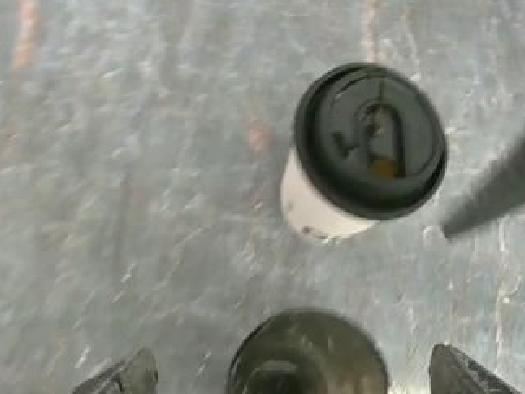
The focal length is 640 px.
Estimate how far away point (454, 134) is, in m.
0.496
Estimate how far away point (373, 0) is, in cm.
50.5
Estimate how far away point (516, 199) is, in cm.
21.6
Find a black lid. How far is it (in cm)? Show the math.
Pixel: (371, 134)
Edge pixels: (314, 84), (427, 198)
Span in pixels = √((427 - 314)² + (198 - 84)²) = 161 px
Physical span ≈ 8.8 cm
Depth = focal length · physical span / span in pixels = 640 · 8.8 / 161 = 35.0 cm
